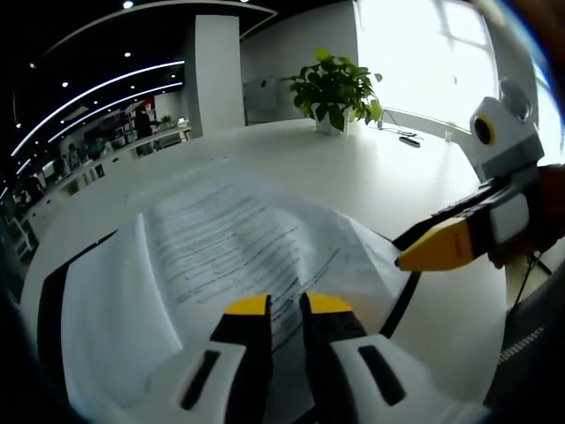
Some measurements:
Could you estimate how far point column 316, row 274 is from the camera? Point column 316, row 274 sits about 13.5 cm away.
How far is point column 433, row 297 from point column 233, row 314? I'd say 15.7 cm.
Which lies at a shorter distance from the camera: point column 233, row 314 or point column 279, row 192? That's point column 233, row 314.
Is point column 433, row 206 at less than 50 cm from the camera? yep
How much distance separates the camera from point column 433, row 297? I'd estimate 10.9 cm.
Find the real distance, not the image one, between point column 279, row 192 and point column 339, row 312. It's about 19.5 cm.
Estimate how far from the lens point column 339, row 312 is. Somewhere near 8.1 cm.
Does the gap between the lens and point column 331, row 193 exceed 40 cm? nope
